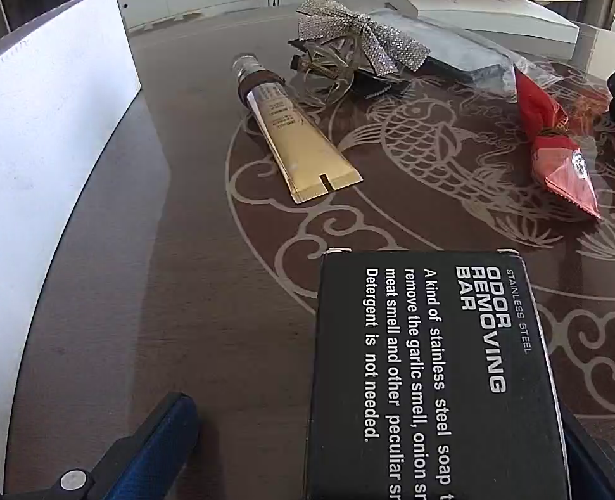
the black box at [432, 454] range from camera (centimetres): 6.8
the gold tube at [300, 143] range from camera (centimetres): 18.9
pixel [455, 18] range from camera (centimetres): 33.2
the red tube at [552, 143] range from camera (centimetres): 15.3
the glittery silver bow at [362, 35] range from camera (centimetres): 20.6
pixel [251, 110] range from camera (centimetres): 21.6
